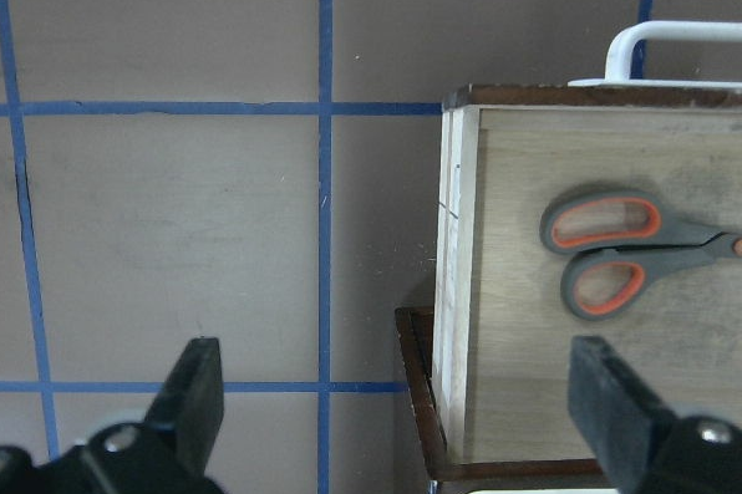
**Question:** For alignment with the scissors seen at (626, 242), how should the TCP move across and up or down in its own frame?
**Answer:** right: 145 millimeters and down: 24 millimeters

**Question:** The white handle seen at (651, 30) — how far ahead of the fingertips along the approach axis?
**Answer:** 164 millimeters

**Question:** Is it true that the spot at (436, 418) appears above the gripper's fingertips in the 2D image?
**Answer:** no

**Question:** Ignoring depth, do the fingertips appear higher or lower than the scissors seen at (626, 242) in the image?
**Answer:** lower

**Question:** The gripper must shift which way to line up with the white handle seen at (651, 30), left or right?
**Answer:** right

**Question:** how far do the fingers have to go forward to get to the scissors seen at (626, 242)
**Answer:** 186 millimeters

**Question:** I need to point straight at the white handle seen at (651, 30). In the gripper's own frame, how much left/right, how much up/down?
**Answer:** right: 137 millimeters and up: 95 millimeters

